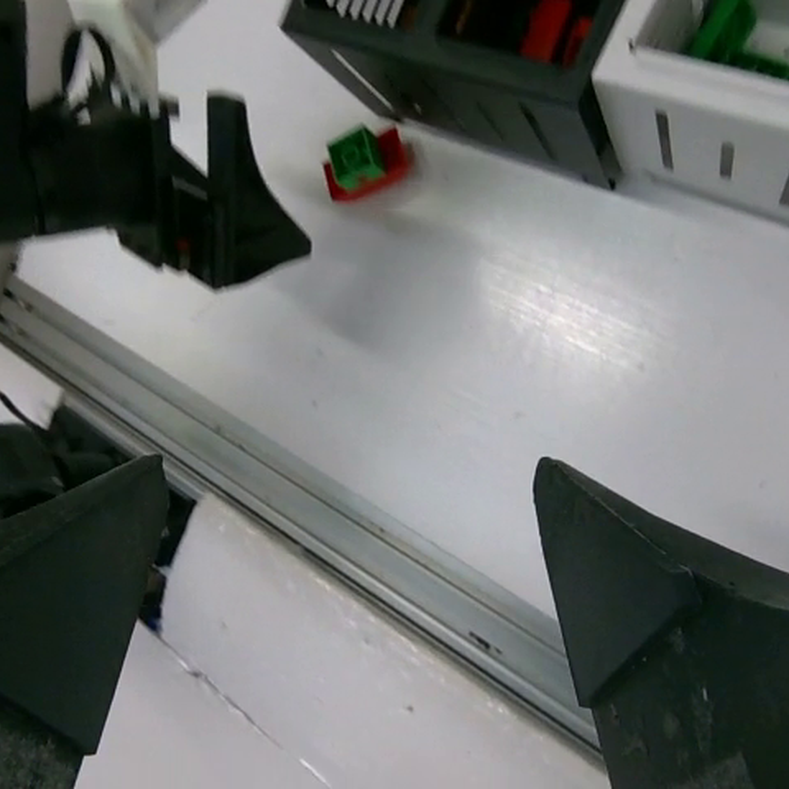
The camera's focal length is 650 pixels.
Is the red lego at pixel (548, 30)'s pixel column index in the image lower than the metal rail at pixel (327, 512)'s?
no

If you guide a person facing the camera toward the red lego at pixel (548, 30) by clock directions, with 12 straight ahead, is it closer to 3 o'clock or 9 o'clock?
9 o'clock

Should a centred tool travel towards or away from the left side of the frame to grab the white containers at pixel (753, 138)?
away from

